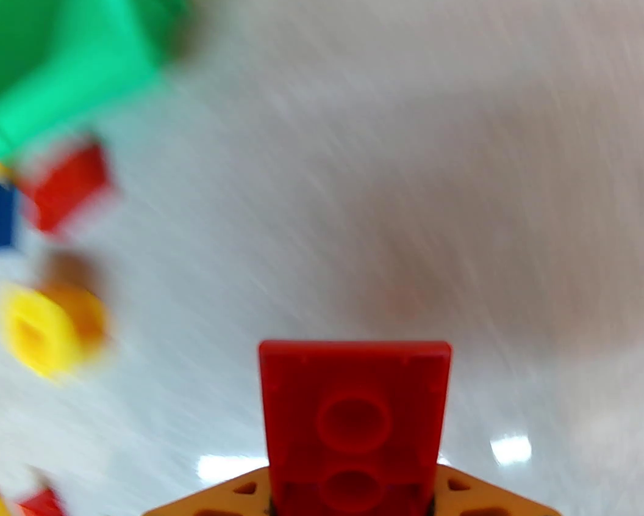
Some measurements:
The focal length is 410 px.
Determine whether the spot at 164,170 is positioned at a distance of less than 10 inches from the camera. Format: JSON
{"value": true}
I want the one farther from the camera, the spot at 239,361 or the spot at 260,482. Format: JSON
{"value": "spot at 239,361"}
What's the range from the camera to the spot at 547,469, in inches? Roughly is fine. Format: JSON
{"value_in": 5}
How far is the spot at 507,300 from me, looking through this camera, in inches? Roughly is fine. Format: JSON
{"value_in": 5}
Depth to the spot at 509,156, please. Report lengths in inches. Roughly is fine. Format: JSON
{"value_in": 5}
